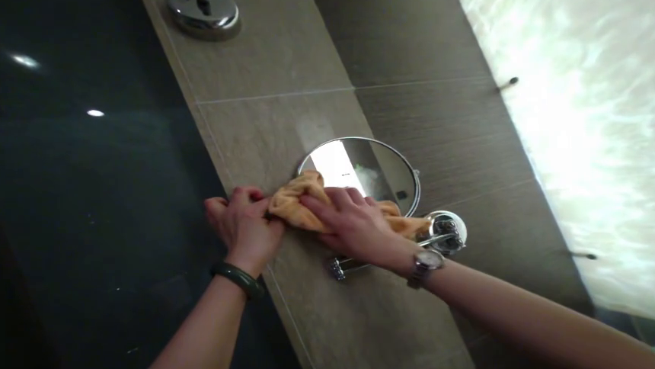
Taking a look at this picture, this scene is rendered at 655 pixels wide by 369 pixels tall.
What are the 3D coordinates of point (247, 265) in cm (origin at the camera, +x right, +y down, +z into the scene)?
(-8.4, 11.3, 24.1)

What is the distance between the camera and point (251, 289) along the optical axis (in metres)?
0.232

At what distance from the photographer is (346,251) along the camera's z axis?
273 millimetres

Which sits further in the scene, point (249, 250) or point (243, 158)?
point (243, 158)

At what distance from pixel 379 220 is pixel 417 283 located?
0.332 feet

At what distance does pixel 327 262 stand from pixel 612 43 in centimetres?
62.3

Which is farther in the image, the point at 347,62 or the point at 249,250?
the point at 347,62

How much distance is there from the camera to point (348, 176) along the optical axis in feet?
6.150

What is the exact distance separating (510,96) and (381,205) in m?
0.461

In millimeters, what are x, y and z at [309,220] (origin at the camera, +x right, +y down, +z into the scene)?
(-22, 59, 289)

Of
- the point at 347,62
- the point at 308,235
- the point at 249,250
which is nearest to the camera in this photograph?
the point at 249,250

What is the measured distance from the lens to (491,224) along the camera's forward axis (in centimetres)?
46.1

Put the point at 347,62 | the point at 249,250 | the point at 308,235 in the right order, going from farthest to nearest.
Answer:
the point at 347,62
the point at 308,235
the point at 249,250

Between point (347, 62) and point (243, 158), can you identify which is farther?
point (347, 62)

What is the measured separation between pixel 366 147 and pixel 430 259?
171.5cm

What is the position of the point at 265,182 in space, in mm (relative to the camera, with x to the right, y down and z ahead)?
(-89, -2, 346)

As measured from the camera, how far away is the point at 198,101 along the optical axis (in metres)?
0.347

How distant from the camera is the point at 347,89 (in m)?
0.431

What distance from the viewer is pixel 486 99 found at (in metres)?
0.526

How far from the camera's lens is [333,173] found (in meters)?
1.965

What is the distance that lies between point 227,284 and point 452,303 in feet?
0.730

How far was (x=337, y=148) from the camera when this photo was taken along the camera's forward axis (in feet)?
5.880

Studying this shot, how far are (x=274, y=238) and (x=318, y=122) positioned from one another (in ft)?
0.824
